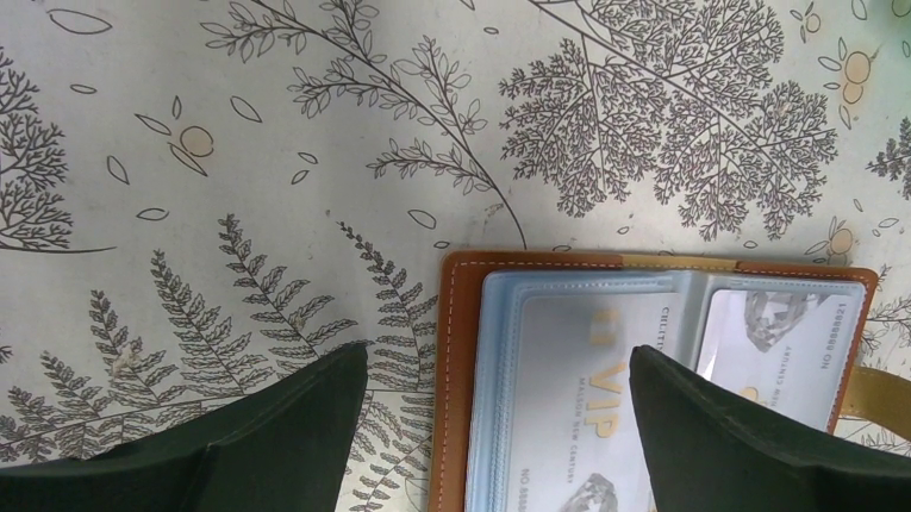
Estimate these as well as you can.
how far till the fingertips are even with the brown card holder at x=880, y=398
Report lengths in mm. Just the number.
12

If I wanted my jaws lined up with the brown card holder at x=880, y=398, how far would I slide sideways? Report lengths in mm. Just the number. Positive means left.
-145

